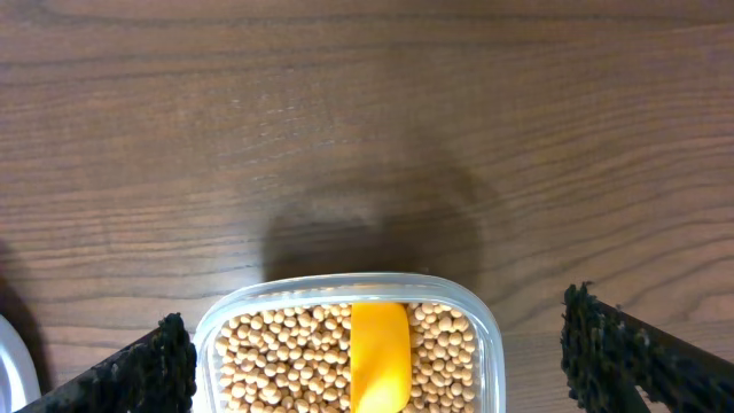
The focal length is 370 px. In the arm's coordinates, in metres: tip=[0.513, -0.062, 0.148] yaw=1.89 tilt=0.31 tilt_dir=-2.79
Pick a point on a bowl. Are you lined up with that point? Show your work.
Bowl: pixel (396, 287)
Where the gripper would land: (367, 230)
Error right in the picture: about 0.014 m
Error up in the picture: about -0.015 m
Picture right, in the arm's axes = (cos(yaw), sin(yaw)) = (cos(1.89), sin(1.89)) = (-0.314, 0.949)
Picture up, in the arm's axes = (-sin(yaw), cos(yaw)) = (-0.949, -0.314)
Move = error right * picture right + error up * picture up = 0.014 * (-0.314, 0.949) + (-0.015) * (-0.949, -0.314) = (0.010, 0.018) m
Target = tip + move = (0.513, -0.062) + (0.010, 0.018) = (0.523, -0.044) m
Length of the move = sqrt(0.010^2 + 0.018^2) = 0.021 m
Lined up (within 0.02 m)? 0.021 >= 0.02, so no
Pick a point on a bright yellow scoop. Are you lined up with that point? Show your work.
Bright yellow scoop: pixel (381, 333)
Where the gripper would land: (367, 230)
Error right in the picture: about 0.007 m
Error up in the picture: about -0.040 m
Picture right, in the arm's axes = (cos(yaw), sin(yaw)) = (cos(1.89), sin(1.89)) = (-0.314, 0.949)
Picture up, in the arm's axes = (-sin(yaw), cos(yaw)) = (-0.949, -0.314)
Move = error right * picture right + error up * picture up = 0.007 * (-0.314, 0.949) + (-0.040) * (-0.949, -0.314) = (0.036, 0.019) m
Target = tip + move = (0.513, -0.062) + (0.036, 0.019) = (0.549, -0.043) m
Length of the move = sqrt(0.036^2 + 0.019^2) = 0.041 m
Lined up (within 0.02 m)? 0.041 >= 0.02, so no
